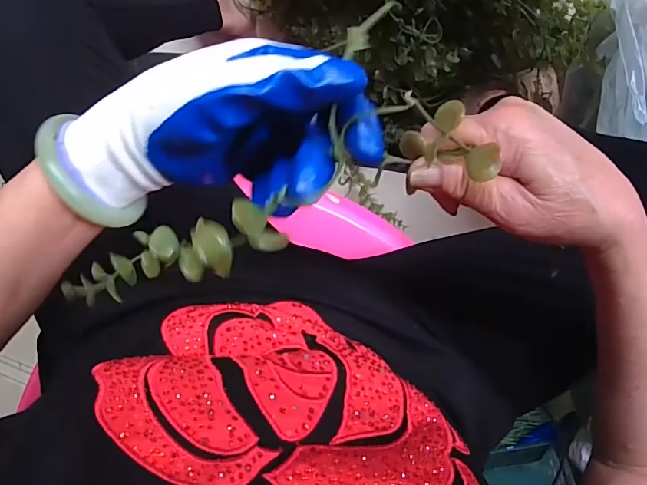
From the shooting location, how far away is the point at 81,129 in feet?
0.671

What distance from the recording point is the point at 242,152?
249mm

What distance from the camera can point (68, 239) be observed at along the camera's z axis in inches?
9.08

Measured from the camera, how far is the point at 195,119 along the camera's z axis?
0.641 feet

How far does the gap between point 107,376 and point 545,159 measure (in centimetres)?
22.3

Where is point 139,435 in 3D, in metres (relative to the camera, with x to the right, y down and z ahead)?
(-0.069, 0.077, 0.164)

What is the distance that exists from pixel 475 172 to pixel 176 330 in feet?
0.604

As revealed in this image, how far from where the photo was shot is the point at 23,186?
20.6cm

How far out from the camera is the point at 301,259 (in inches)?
13.68

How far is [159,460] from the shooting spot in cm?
16.2

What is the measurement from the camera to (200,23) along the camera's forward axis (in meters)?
0.531

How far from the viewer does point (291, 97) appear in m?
0.194

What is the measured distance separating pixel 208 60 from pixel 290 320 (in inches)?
6.01

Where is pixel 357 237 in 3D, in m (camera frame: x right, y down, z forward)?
(0.035, -0.005, 0.476)

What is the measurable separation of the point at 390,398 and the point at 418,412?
0.020 metres

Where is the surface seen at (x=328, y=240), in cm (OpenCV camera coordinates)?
(0.4, -0.2, 45.9)
